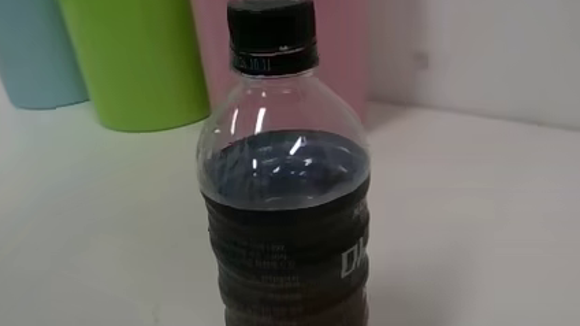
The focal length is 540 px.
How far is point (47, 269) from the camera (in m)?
0.373
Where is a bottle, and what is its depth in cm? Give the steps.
Pixel: (286, 219)
Endpoints: (205, 203), (367, 203)
Apparent span = 367 − 205 = 162 px
Physical span ≈ 6.2 cm
Distance = focal length × physical span ÷ apparent span = 540 × 6.2 ÷ 162 = 20.7 cm
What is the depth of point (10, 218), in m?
0.433
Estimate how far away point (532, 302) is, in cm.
30.9
